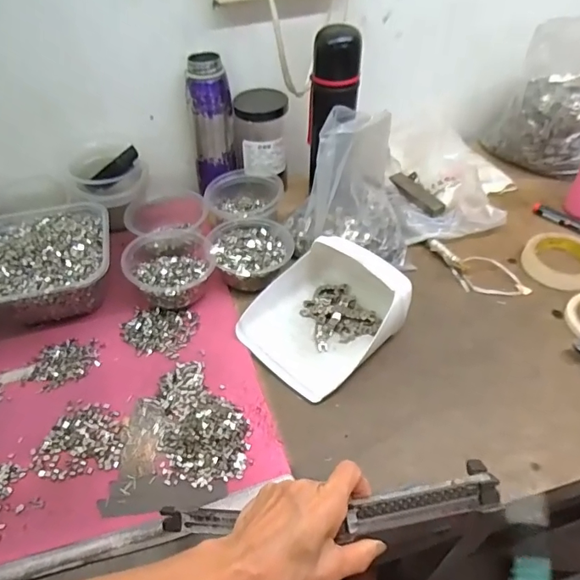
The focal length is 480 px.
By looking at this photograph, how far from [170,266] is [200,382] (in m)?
0.16

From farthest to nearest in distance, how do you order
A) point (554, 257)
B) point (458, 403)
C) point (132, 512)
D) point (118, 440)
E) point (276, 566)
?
1. point (554, 257)
2. point (458, 403)
3. point (118, 440)
4. point (132, 512)
5. point (276, 566)

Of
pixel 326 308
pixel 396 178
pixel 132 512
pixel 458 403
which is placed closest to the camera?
pixel 132 512

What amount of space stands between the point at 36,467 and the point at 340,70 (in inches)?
23.41

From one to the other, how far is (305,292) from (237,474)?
26.2 centimetres

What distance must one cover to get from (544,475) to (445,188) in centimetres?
46.0

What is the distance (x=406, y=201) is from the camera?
0.78 m

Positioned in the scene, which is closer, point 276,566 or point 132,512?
point 276,566

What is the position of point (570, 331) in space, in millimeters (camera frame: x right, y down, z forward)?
(343, 52, 601)

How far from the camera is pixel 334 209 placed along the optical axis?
2.297ft

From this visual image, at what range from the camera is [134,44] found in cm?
67.4

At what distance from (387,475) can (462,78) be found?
0.74 metres

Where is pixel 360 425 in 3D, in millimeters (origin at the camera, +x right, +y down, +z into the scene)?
(77, 148, 517)

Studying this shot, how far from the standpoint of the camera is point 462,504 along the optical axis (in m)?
0.39

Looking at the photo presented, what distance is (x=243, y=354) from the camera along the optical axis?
1.858 ft

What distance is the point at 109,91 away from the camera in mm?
710

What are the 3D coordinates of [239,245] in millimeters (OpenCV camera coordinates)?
(-69, -60, 642)

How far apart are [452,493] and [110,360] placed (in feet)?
1.29

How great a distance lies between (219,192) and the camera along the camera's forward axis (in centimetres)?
72.3

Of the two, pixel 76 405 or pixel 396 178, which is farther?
pixel 396 178

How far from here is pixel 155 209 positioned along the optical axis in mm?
717

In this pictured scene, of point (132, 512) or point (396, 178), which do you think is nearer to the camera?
point (132, 512)

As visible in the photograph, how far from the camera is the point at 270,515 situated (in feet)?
1.12
